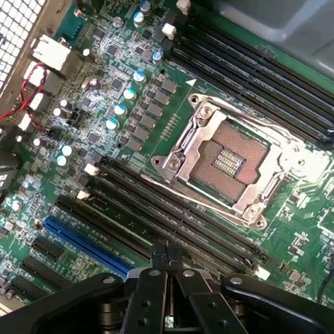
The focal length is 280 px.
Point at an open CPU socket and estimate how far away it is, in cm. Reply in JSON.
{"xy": [230, 164], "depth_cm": 21.2}
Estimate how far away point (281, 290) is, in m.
0.094
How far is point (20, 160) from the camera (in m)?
0.231
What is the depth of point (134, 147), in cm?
21.3
